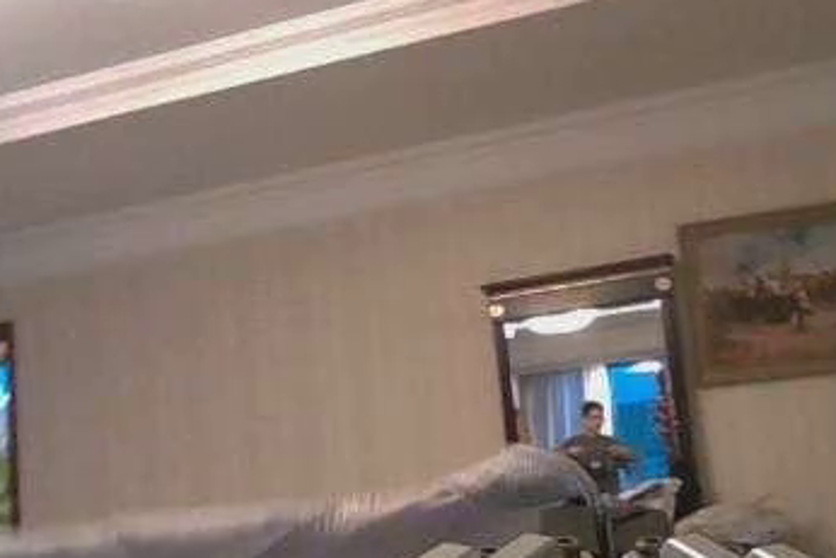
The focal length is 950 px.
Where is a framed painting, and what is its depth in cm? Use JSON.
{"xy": [803, 288], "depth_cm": 348.1}
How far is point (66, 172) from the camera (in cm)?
375.2
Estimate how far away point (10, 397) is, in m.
4.430
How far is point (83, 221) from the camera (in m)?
4.409
